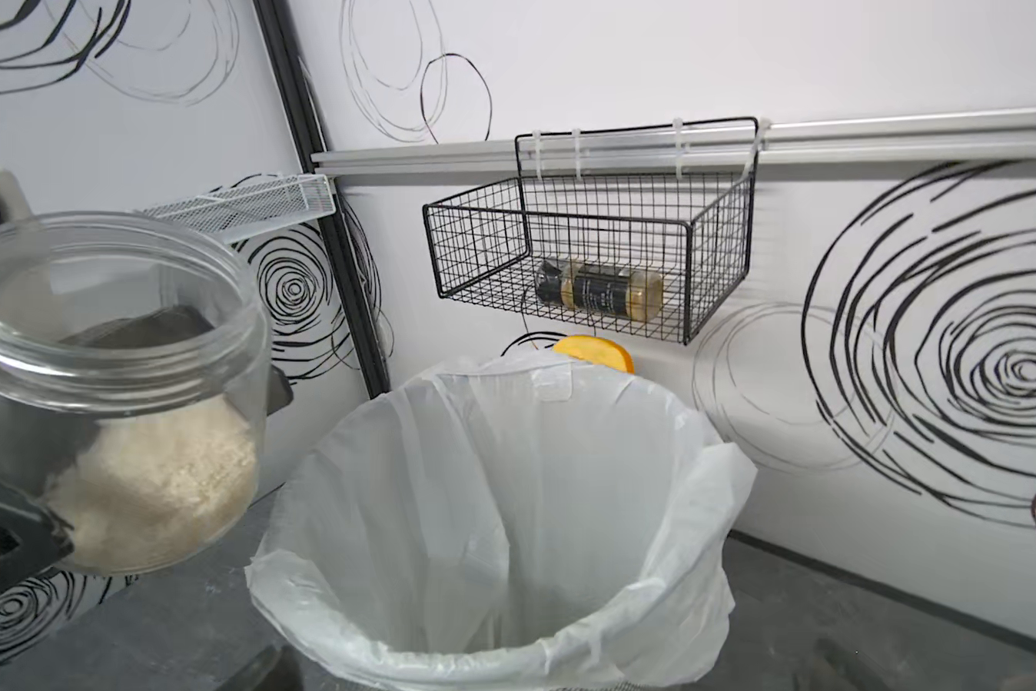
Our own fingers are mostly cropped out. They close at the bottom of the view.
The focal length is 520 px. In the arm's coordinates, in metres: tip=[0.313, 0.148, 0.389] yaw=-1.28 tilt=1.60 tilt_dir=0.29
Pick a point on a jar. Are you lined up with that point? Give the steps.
Jar: pixel (107, 360)
Where the gripper would land if lowered straight down: below the image
Error right in the image ≈ -0.120 m
Error up in the image ≈ 0.065 m
Image right, in the arm's axes = (cos(yaw), sin(yaw)) = (cos(-1.28), sin(-1.28)) = (0.287, -0.958)
Image up, in the arm's axes = (-sin(yaw), cos(yaw)) = (0.958, 0.287)
Move = error right × image right + error up × image up = -0.120 × (0.287, -0.958) + 0.065 × (0.958, 0.287) = (0.028, 0.134) m
New position = tip + move = (0.313, 0.148) + (0.028, 0.134) = (0.341, 0.282) m
Distance to move = √(0.028² + 0.134²) = 0.137 m
Lined up (within 0.02 m)? 0.137 ≥ 0.02, so no
